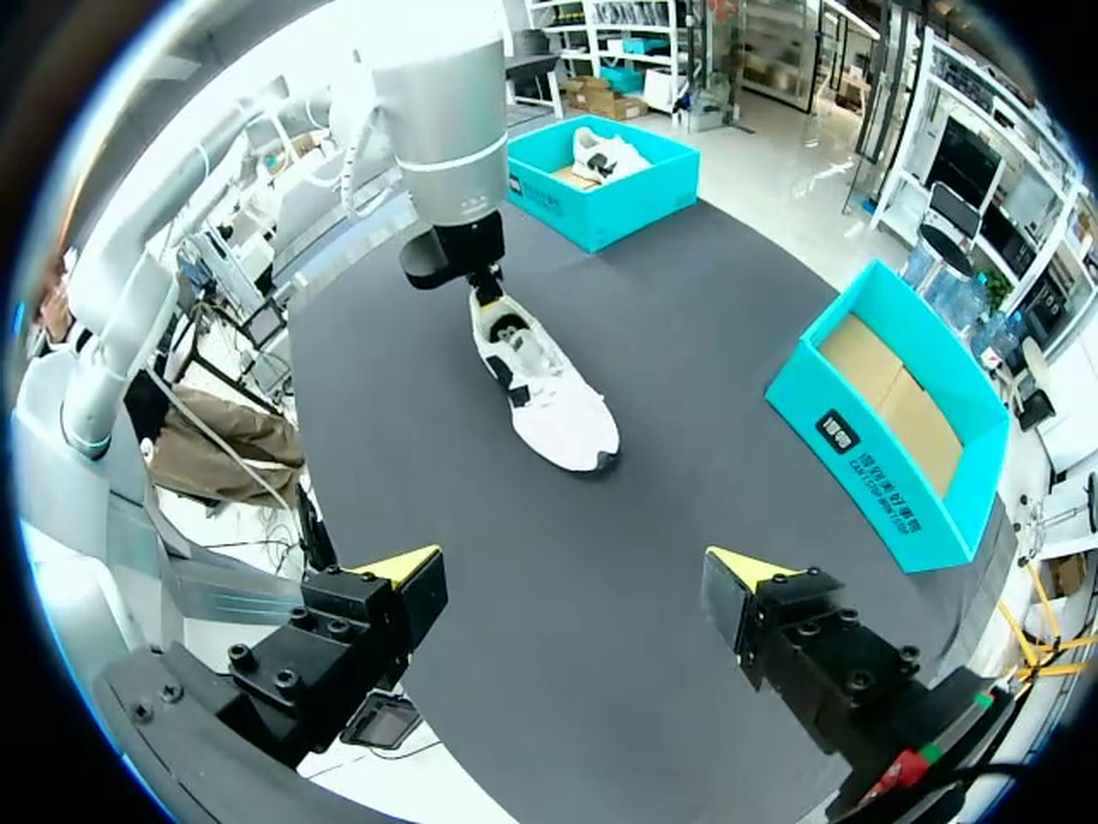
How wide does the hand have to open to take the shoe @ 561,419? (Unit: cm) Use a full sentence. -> The real-world width of the shoe @ 561,419 is close to 9.9 centimeters.
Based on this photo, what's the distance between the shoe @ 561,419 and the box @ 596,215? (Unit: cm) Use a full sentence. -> Measured in 3D, the distance from the shoe @ 561,419 to the box @ 596,215 is 37.3 centimeters.
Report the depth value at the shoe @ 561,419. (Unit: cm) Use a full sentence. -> The shoe @ 561,419 lies at roughly 44.5 centimeters from the camera.
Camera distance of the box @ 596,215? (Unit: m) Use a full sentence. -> Relative to the camera, the box @ 596,215 sits at a depth of 0.551 meters.
